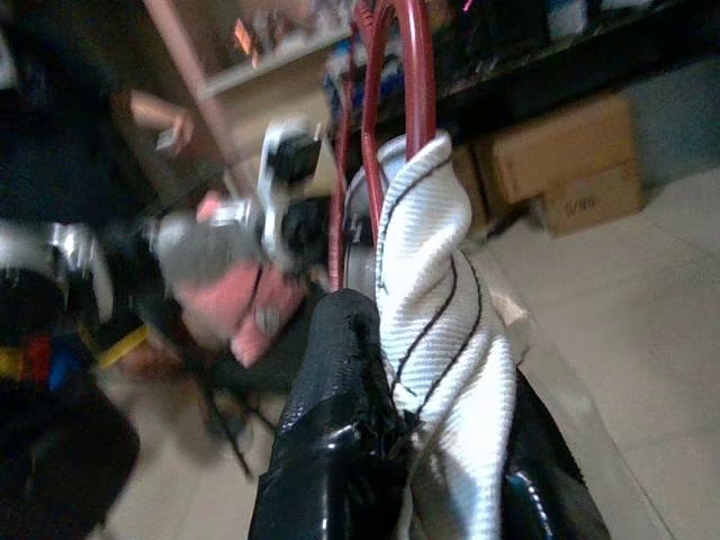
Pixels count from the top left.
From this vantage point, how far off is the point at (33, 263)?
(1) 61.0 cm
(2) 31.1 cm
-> (2) 31.1 cm
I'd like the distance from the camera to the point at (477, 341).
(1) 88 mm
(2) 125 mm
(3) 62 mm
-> (3) 62 mm
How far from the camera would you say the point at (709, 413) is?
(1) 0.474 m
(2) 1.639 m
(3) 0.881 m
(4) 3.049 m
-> (3) 0.881 m
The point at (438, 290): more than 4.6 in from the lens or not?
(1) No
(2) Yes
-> (1) No
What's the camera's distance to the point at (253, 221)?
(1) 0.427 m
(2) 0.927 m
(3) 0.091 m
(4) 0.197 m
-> (1) 0.427 m
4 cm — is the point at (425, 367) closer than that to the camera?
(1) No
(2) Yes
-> (1) No
